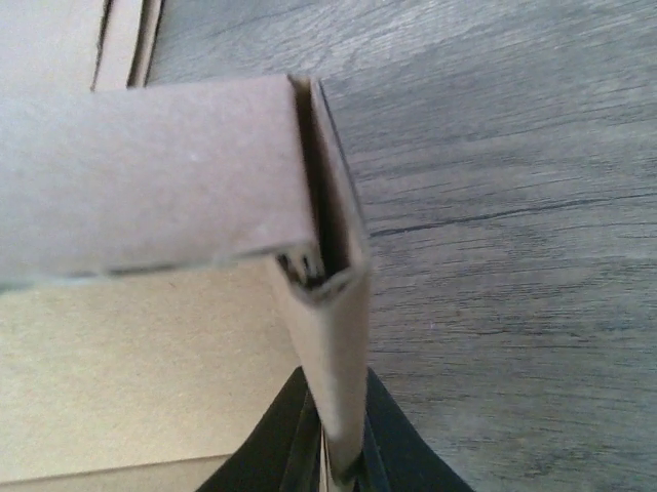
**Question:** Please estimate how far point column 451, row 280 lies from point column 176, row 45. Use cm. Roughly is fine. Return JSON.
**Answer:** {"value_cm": 23}

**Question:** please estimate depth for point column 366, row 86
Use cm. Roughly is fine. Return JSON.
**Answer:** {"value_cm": 18}

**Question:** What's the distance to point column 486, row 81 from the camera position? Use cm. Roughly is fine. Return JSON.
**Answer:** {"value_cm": 15}

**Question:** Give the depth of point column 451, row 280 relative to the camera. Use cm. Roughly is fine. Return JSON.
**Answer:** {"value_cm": 14}

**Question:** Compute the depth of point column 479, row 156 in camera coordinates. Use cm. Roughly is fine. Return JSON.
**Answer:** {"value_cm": 15}

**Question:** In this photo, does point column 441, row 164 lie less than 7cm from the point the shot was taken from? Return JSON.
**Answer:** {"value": false}

